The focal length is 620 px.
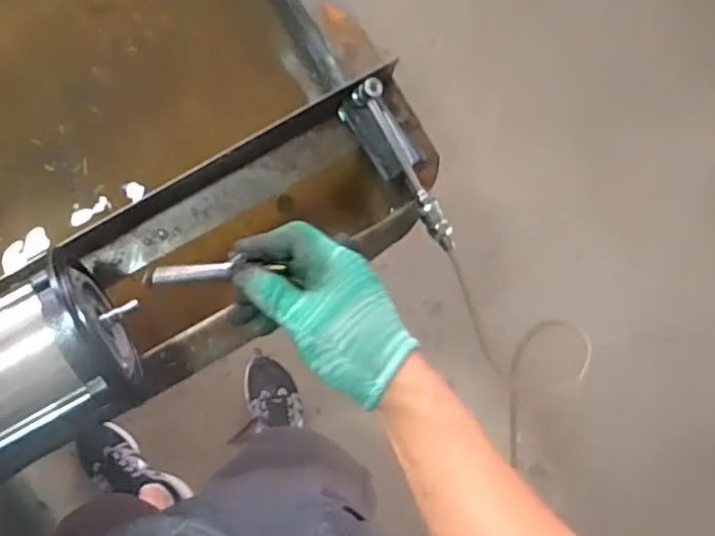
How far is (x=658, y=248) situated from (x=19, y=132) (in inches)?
53.80

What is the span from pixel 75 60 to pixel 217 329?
416 millimetres

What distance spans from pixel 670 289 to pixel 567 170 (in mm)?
363

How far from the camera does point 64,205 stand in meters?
0.724

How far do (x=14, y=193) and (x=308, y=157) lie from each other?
1.272ft

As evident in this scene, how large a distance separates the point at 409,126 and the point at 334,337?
28.0 centimetres

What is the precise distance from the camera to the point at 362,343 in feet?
1.360

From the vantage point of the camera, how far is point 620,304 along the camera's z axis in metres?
1.563

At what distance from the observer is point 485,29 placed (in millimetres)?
1505

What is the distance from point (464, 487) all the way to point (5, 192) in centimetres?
62.0

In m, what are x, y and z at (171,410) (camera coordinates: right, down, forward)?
(-0.401, 0.299, 1.282)

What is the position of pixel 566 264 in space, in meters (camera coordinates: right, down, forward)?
(0.457, -0.013, 1.511)

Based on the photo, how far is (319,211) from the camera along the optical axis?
0.756 meters

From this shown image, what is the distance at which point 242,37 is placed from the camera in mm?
782

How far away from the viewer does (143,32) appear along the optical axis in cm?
75.2

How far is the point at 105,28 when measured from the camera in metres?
0.734

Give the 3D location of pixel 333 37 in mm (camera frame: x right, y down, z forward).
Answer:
(-28, -230, 609)

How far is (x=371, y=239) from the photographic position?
0.592 metres
